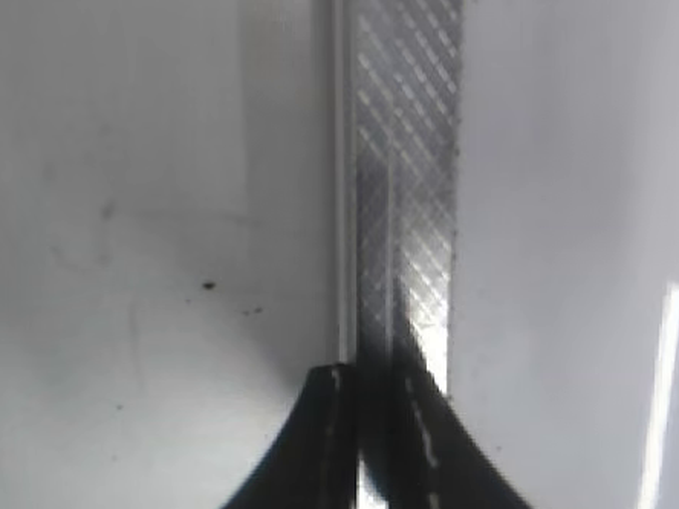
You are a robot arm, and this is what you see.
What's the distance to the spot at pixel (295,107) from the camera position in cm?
11.7 cm
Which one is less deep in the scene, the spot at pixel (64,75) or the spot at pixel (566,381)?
The spot at pixel (64,75)
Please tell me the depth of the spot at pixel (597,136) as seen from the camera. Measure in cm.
12.5 cm
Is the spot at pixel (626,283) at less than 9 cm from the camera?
No
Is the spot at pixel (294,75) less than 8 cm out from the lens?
No
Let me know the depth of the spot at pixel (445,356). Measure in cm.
12.5 cm
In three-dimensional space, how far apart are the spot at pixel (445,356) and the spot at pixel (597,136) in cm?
4.5 cm
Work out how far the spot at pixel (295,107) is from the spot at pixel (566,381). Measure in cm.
7.1 cm
